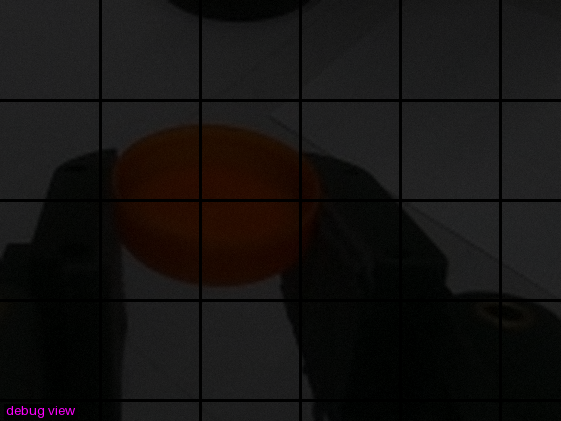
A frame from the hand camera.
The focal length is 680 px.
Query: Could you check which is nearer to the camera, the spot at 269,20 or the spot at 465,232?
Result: the spot at 465,232
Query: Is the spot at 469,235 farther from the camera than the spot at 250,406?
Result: yep
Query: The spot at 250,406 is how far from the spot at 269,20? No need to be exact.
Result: 15 cm
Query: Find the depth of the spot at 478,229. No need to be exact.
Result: 21 cm
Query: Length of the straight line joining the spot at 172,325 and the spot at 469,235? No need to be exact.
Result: 9 cm
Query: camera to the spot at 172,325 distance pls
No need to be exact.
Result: 17 cm
